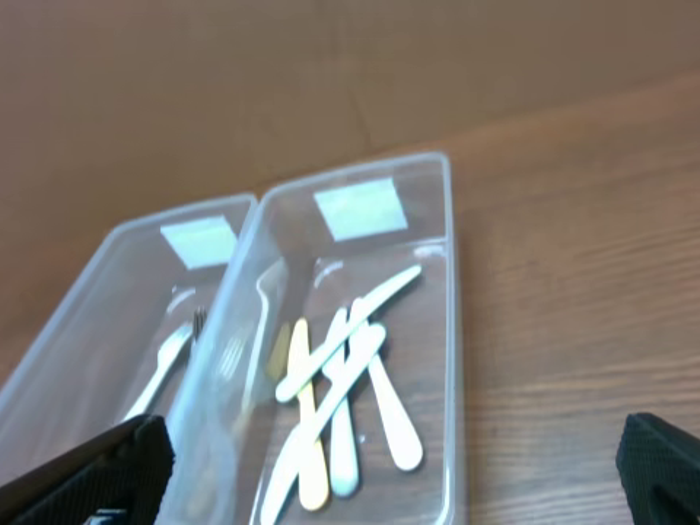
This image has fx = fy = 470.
side offset the white label located at (362, 210) (cm; count right as positive) ... -3.0
